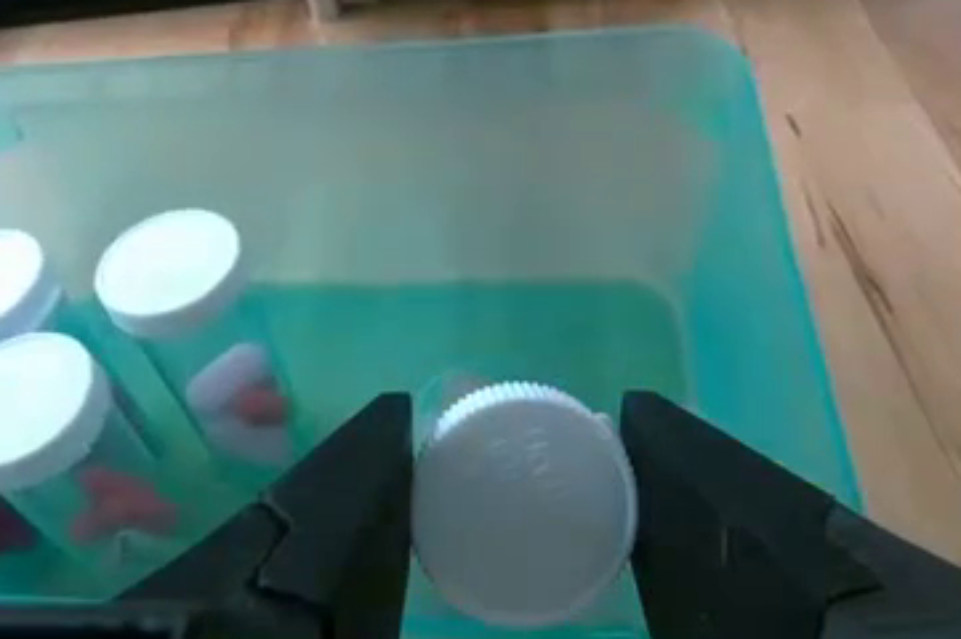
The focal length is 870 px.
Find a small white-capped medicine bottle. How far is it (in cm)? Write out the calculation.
Position in the image: (520, 504)
Endpoints: (525, 382), (525, 627)
Apparent span = 627 - 382 = 245 px
Physical span ≈ 2.7 cm
Distance = focal length · physical span / apparent span = 870 · 2.7 / 245 = 9.6 cm
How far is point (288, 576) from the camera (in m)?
0.062
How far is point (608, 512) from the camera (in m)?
0.093
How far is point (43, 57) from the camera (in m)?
0.337
